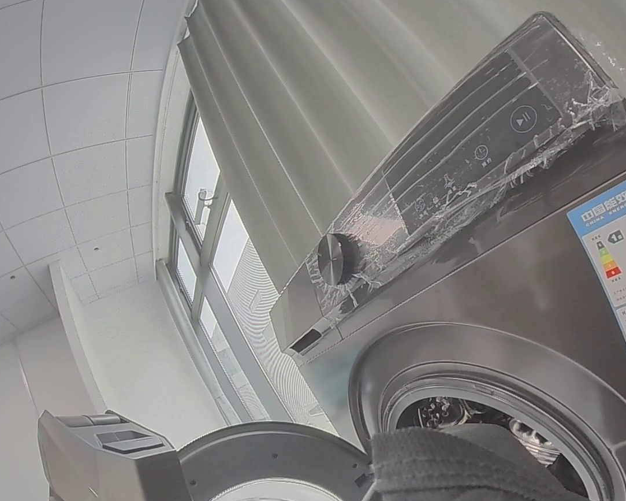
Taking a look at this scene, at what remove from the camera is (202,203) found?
245.7 centimetres

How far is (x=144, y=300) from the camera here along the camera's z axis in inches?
152.90

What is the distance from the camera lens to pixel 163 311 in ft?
12.710

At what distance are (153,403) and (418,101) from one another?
3903 millimetres

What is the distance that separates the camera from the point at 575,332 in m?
0.150

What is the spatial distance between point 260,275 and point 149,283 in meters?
2.555

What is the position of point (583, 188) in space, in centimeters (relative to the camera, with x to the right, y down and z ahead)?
(15.8, -4.8, 13.7)

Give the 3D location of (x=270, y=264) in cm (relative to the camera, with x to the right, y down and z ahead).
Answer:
(-17.4, 5.6, 127.3)

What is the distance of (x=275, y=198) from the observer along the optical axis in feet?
3.939

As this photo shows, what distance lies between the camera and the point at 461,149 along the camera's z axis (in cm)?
20.1

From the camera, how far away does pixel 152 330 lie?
3.690 metres

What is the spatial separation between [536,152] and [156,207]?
3.595 m

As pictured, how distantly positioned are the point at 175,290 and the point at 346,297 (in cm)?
405.0

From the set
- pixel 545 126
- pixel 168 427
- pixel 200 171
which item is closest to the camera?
pixel 545 126

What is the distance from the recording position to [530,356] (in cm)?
18.5

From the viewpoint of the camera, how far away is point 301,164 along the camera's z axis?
105.0 cm

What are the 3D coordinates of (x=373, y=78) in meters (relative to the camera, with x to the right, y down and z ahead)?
(0.140, -0.481, 0.797)

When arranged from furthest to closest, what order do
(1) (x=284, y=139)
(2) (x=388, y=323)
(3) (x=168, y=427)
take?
(3) (x=168, y=427) → (1) (x=284, y=139) → (2) (x=388, y=323)

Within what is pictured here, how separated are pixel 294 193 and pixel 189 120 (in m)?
1.936

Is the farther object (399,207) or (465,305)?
(399,207)

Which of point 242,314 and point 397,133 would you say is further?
point 242,314

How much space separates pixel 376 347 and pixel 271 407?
271.1cm

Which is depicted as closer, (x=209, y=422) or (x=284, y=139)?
(x=284, y=139)
